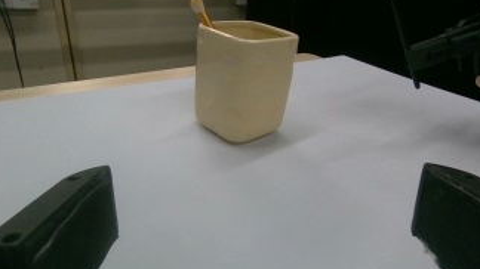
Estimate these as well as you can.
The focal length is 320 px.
(1) What's the grasp width for the cream square cup located at (246, 49)? In cm, please. Format: JSON
Solution: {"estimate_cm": 10.0}
